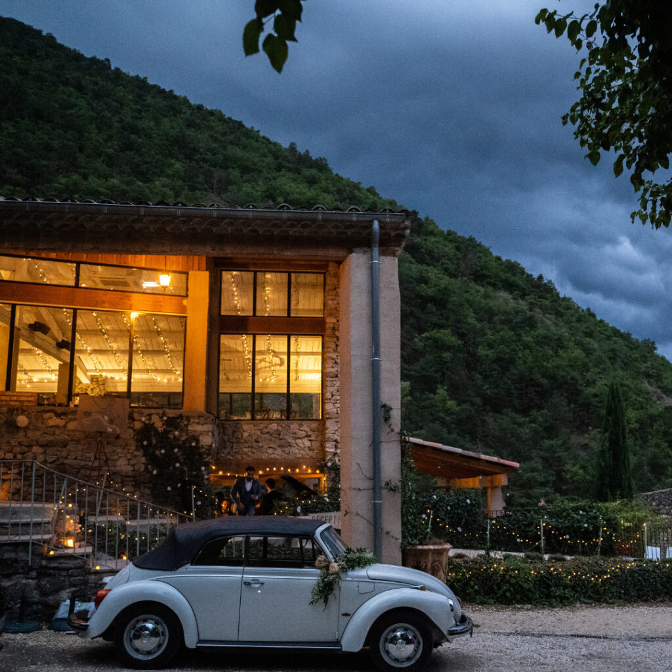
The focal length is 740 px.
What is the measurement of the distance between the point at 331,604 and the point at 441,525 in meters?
11.7

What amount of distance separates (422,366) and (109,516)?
105ft

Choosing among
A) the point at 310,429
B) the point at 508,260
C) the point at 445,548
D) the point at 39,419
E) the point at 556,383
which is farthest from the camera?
the point at 508,260

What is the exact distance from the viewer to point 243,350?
1877cm

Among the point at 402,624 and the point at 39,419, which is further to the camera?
the point at 39,419

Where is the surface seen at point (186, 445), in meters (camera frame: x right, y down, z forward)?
(-3.30, 2.42, 16.28)

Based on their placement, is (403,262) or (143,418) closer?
(143,418)

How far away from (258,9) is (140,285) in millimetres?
14860

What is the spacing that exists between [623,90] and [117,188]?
25.8 m

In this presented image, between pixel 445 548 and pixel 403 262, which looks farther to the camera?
pixel 403 262

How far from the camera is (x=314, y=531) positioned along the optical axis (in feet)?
23.0

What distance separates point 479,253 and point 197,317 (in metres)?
41.6

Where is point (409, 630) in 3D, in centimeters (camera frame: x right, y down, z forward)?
(66, 266, 670)

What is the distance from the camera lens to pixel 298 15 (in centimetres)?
278

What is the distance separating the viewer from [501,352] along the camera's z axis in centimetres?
4700

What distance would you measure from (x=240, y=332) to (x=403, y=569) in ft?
39.6

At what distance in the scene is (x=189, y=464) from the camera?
53.1 feet

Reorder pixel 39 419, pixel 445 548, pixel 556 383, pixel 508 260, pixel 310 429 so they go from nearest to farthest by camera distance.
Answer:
pixel 445 548, pixel 39 419, pixel 310 429, pixel 556 383, pixel 508 260

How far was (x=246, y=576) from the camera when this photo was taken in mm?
6707

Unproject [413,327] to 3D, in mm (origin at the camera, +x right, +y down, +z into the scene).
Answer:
(4931, -562, 46938)

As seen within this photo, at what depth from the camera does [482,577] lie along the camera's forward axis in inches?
422

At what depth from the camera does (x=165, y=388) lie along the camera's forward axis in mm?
17031

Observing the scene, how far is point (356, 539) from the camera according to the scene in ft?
30.9
